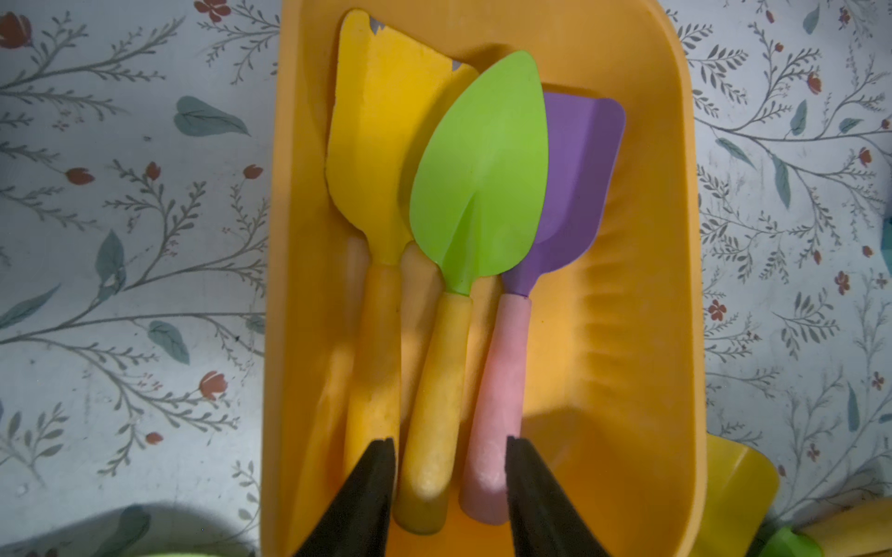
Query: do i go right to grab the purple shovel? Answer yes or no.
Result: yes
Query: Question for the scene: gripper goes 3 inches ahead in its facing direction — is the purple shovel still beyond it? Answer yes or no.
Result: yes
